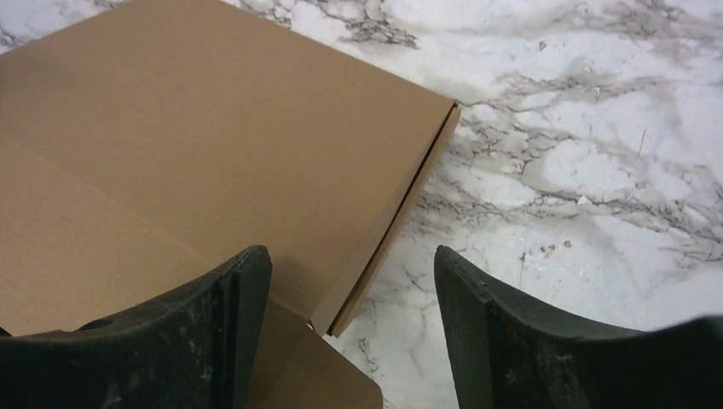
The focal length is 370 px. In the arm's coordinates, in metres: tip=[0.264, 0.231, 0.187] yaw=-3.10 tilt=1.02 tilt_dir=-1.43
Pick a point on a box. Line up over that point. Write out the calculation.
Box: at (206, 138)
Going straight down, the gripper lands at: (365, 254)
Error right in the image ≈ -0.087 m
Error up in the image ≈ 0.063 m
Image right, in the arm's axes = (cos(yaw), sin(yaw)) = (cos(-3.10), sin(-3.10)) = (-0.999, -0.042)
Image up, in the arm's axes = (-sin(yaw), cos(yaw)) = (0.042, -0.999)
Move = error right × image right + error up × image up = -0.087 × (-0.999, -0.042) + 0.063 × (0.042, -0.999) = (0.090, -0.059) m
Goal = tip + move = (0.264, 0.231) + (0.090, -0.059) = (0.354, 0.172) m
Length of the move = √(0.090² + (-0.059)²) = 0.108 m
Lined up already (within 0.02 m)? 0.108 ≥ 0.02, so no
